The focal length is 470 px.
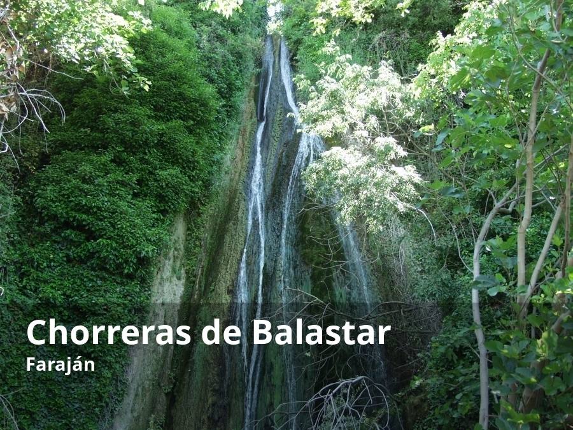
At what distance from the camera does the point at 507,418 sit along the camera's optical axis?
2.39 meters

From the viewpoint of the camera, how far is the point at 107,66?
628 cm

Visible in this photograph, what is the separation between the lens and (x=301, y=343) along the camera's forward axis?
286 inches

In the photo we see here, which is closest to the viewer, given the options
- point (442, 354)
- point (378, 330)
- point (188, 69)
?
point (442, 354)

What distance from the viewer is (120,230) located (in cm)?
664

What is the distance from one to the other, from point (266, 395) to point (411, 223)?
3580mm

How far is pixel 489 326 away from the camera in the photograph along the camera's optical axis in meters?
5.52

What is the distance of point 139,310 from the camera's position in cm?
678

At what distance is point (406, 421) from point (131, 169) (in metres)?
5.39

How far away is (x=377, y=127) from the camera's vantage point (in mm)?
7547

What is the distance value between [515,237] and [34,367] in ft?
18.0

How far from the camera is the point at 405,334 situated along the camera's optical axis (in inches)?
273

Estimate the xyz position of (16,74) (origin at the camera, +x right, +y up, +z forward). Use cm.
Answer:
(-304, 158, 530)

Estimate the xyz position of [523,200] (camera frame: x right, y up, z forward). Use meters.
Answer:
(2.34, 0.14, 4.66)

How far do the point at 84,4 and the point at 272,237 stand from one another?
15.7 feet

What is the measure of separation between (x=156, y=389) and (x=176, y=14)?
765 cm

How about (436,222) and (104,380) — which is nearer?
(104,380)

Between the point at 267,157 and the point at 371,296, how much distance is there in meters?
4.03

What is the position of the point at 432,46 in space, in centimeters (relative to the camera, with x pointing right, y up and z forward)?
(328, 379, 1059)

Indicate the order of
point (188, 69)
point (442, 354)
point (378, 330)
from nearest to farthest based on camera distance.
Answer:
point (442, 354), point (378, 330), point (188, 69)

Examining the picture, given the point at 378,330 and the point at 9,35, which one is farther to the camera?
the point at 378,330

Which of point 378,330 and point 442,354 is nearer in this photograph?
point 442,354

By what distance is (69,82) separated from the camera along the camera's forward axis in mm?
7867
